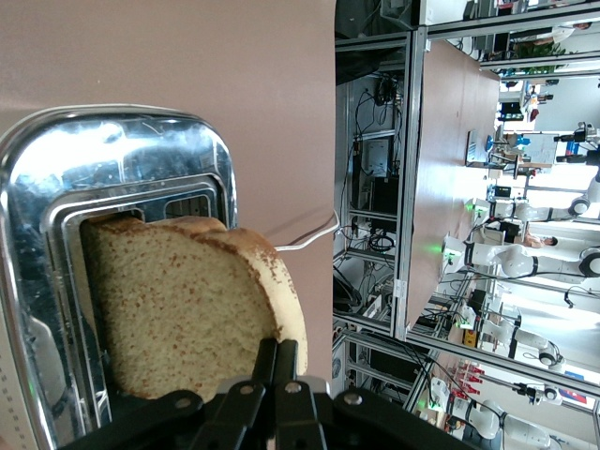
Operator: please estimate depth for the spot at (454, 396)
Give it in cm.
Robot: Estimated at 227.7 centimetres.
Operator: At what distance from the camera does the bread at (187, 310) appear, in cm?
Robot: About 17.3 centimetres from the camera.
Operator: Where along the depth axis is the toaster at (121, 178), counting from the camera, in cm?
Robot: Roughly 19.3 centimetres.
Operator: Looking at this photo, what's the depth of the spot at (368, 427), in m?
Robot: Around 0.097 metres.
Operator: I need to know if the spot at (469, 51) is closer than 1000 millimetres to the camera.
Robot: No.
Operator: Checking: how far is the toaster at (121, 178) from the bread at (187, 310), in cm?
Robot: Somewhere around 8.1 centimetres.
